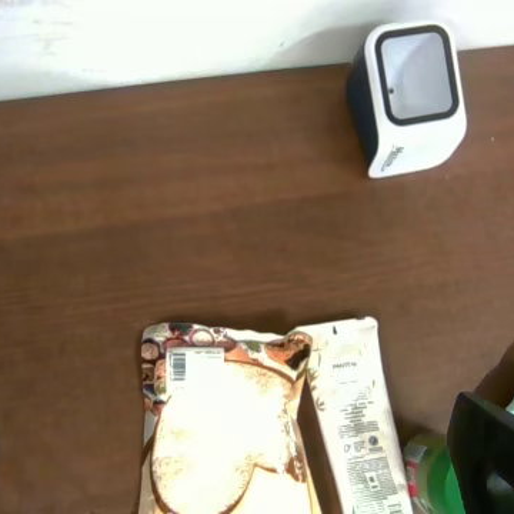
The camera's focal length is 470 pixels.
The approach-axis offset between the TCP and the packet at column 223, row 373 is 24.0 cm.
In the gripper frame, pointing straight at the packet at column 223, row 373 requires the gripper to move down.
